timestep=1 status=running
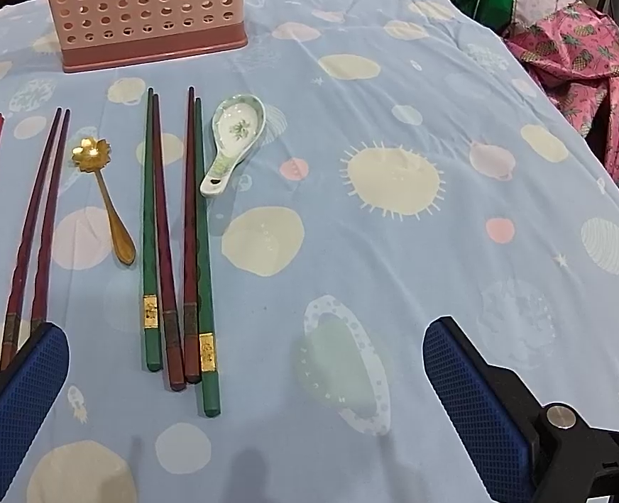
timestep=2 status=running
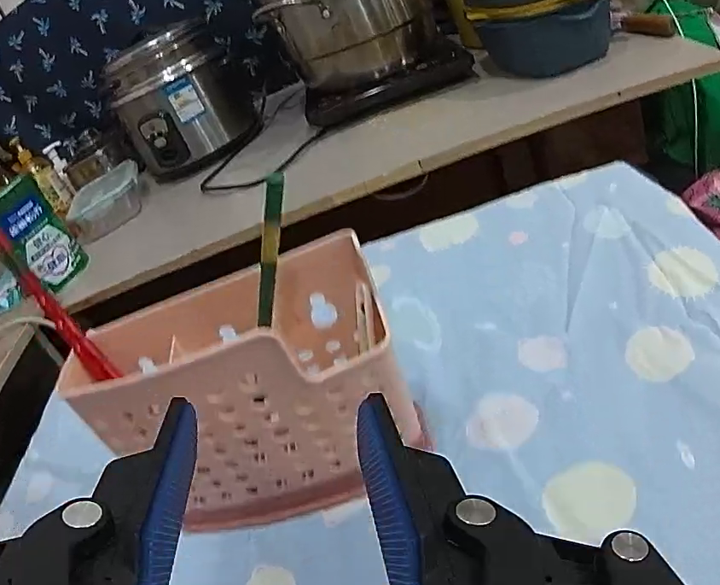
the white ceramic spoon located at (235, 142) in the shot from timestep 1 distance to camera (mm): 287
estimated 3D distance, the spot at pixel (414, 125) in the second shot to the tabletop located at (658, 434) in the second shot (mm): 546
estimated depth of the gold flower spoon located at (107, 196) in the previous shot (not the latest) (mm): 257
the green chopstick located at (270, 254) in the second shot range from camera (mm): 218
